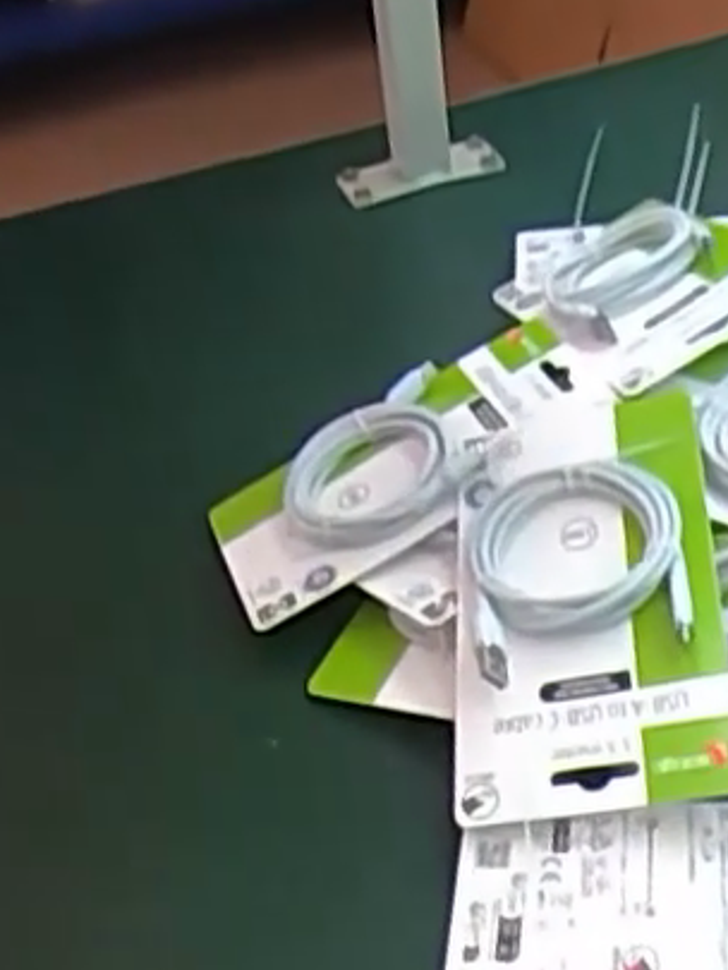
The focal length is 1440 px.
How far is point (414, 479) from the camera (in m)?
0.637
